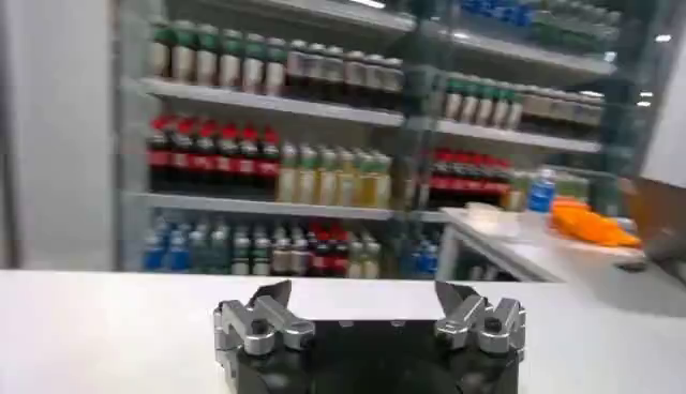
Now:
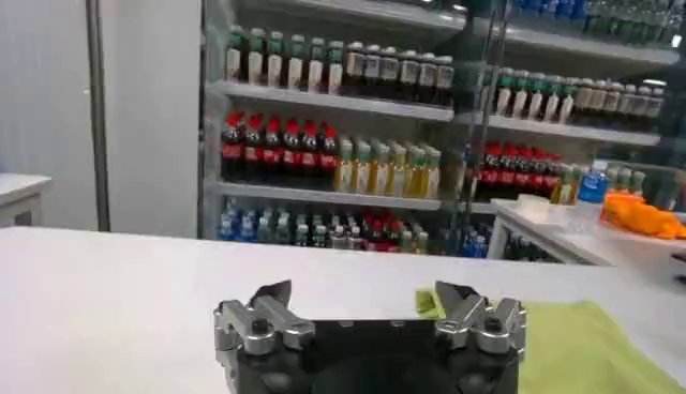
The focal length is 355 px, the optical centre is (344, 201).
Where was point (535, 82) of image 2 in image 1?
[483, 88]
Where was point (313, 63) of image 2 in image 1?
[249, 61]
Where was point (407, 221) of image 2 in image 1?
[357, 231]
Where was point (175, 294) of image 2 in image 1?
[1, 363]
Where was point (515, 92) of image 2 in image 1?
[464, 97]
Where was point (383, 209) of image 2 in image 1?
[331, 220]
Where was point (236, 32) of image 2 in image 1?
[159, 24]
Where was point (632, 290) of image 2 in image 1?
[584, 311]
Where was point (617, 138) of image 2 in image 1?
[561, 145]
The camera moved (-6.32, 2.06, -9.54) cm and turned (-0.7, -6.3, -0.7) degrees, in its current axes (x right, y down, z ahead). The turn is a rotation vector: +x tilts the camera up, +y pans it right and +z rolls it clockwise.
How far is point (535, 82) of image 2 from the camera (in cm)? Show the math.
Same point in image 1: (483, 88)
Lens distortion: small
With the camera's turn undone = (483, 88) rotated by (0.7, 6.3, 0.7) degrees = (532, 79)
Parallax in x = 532 − 535 = -3 px, too small to triangulate
Depth ≈ 143.9 cm
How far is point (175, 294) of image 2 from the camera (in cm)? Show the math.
Same point in image 1: (1, 363)
Lens distortion: small
With the camera's turn undone = (1, 363) rotated by (0.7, 6.3, 0.7) degrees = (69, 340)
Parallax in x = 69 − 175 = -106 px
Pixels from centre = 69 − 344 = -275 px
Depth = (focal length × move right − pixels from centre × move ahead) / parallax = (355 × (-6.32) − (-275) × (-9.54)) / (-106) = (-2243.6 − 2623.5) / (-106) = -4867.1 / (-106) = 45.9 cm
